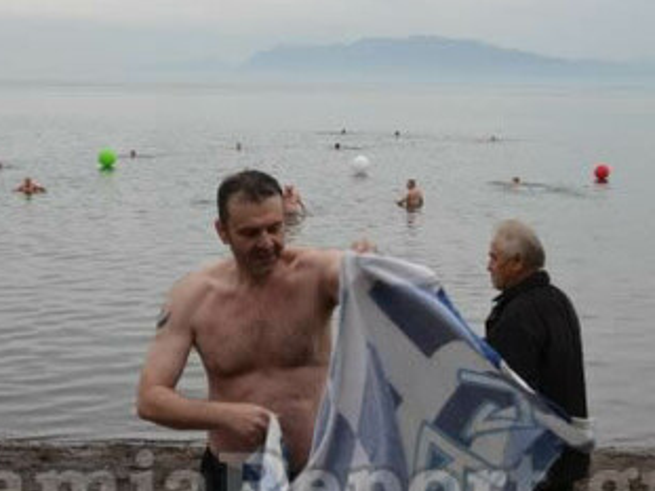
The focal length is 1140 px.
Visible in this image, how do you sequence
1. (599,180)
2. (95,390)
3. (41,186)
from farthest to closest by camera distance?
(599,180)
(41,186)
(95,390)

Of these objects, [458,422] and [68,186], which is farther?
[68,186]

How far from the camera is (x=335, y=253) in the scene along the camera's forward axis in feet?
15.6

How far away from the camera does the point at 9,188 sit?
39252 millimetres

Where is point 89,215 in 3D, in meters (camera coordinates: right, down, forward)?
(-6.78, -0.84, 32.20)

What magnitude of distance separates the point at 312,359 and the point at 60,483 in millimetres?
5691

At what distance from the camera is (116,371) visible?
1458cm

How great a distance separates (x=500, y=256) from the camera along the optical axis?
6.12 meters

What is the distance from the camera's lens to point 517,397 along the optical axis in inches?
184

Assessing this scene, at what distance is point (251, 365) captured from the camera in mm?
4779

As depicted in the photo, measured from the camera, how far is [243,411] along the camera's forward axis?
4438mm

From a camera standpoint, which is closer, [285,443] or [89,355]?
[285,443]

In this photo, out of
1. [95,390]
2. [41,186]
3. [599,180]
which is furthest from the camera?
[599,180]

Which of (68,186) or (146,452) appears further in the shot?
(68,186)

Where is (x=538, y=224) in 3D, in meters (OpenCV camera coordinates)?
(6.11, -0.61, 33.37)

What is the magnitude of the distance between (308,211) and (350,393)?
30212 mm

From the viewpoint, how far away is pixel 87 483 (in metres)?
9.78

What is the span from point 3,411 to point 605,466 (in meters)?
6.61

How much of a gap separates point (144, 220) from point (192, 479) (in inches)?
870

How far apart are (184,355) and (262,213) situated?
0.73 m

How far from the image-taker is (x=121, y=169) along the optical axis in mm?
49315

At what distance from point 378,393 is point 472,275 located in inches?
747

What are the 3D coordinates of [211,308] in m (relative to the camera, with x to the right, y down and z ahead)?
(-0.49, 0.27, 4.84)
